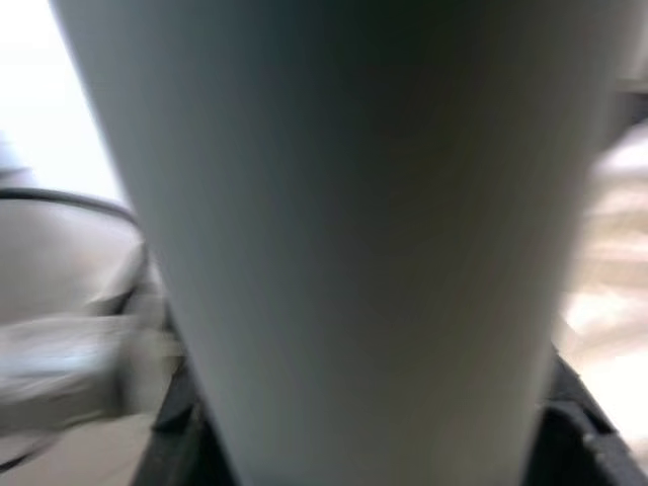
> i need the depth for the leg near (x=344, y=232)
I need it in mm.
48 mm
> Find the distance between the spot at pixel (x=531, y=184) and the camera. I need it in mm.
47 mm
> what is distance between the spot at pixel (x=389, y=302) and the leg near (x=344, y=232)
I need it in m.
0.01 m
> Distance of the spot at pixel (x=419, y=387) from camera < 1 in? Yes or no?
no
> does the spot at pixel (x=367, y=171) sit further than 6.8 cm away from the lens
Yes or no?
no
